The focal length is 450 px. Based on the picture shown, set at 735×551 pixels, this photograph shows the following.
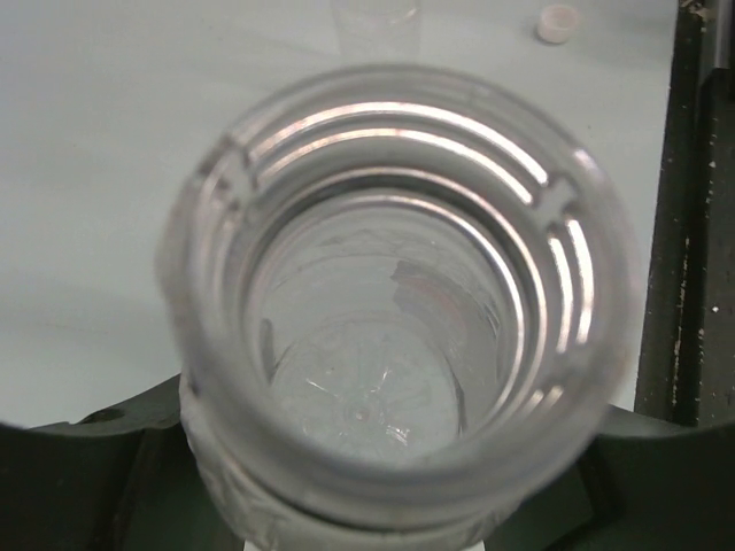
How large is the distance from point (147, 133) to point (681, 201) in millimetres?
430

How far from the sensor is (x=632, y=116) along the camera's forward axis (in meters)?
0.354

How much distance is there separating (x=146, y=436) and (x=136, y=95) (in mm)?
428

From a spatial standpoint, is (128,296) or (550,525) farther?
(128,296)

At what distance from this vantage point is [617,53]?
1.246 feet

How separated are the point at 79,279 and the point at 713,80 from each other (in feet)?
1.718

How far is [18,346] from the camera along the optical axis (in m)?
0.316

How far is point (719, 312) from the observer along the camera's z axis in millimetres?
288

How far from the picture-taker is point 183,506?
7.2 centimetres

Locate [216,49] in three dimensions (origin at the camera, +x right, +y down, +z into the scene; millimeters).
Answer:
(-145, -215, 417)

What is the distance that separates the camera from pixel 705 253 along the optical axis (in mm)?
305

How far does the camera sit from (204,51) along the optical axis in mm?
417

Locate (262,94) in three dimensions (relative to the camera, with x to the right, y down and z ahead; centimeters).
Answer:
(-9.5, -16.1, 39.0)

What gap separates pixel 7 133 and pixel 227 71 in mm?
202

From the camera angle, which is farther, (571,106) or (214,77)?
(214,77)

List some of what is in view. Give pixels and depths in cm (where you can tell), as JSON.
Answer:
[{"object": "whitish cap", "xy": [559, 21], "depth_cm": 38.7}, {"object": "clear bottle", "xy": [396, 288]}]

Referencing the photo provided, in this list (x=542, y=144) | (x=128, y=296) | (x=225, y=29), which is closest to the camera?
(x=128, y=296)

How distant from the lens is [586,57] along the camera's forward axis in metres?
0.380
